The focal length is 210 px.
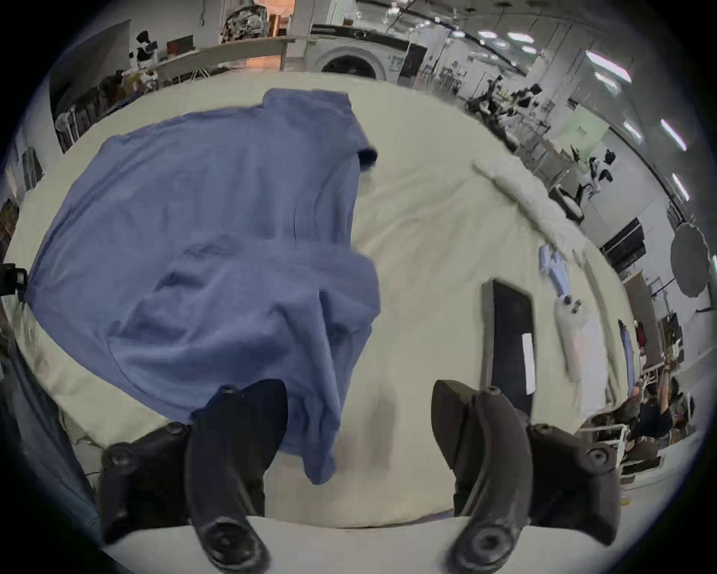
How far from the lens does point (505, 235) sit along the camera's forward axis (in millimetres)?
261

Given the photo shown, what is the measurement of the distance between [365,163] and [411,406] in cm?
27.3

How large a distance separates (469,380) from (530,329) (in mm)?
108

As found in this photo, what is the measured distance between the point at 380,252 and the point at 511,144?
440.2 cm

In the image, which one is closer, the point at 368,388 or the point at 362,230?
the point at 368,388

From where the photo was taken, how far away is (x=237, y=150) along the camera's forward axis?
0.211 m

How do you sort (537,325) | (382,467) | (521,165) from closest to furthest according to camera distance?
(382,467) < (537,325) < (521,165)

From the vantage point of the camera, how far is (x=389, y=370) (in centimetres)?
15.2

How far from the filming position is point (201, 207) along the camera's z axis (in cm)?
16.7

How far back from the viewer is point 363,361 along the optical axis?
0.152 m

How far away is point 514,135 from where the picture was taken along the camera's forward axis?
8.430 feet

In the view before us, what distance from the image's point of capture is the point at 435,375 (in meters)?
0.157

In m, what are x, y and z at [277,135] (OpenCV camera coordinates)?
(-0.114, -0.213, 0.237)

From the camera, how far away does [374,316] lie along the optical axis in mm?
155

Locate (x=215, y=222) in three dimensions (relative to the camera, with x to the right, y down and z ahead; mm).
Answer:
(-133, -60, 164)

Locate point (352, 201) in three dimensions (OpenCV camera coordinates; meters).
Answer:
(-0.006, -0.084, 0.198)

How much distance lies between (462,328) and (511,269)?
0.432ft

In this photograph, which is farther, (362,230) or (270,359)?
(362,230)

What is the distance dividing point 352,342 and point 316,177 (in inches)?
6.80

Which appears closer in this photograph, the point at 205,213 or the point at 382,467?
the point at 382,467

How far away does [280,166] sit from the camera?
0.207m

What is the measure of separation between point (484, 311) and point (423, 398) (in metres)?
0.110

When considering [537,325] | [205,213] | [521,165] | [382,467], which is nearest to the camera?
[382,467]
